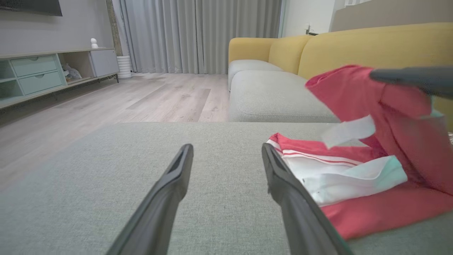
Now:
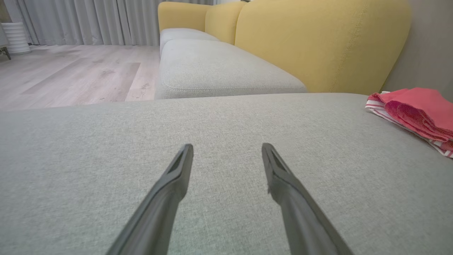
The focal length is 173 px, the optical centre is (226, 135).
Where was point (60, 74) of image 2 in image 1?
[152, 95]
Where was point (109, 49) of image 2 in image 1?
[187, 76]
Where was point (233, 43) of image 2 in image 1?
[297, 73]
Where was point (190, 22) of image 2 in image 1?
[255, 53]
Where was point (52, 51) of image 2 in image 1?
[146, 78]
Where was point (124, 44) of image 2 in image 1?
[198, 72]
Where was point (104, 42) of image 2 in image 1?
[183, 71]
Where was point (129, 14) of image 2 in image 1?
[205, 48]
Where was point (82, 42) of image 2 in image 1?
[167, 71]
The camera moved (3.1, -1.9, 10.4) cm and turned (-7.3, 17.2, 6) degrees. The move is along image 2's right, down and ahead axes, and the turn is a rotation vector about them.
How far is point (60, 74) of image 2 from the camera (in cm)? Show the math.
Same point in image 1: (152, 95)
Lens distortion: too large to triangulate
Depth ≈ 147.8 cm
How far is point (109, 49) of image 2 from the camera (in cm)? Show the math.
Same point in image 1: (187, 76)
Lens distortion: small
Without the rotation = (187, 76) rotated by (7.3, -17.2, -6) degrees = (113, 48)
Shift in x = 113 − 109 = 4 px, too small to triangulate
Depth ≈ 250.4 cm
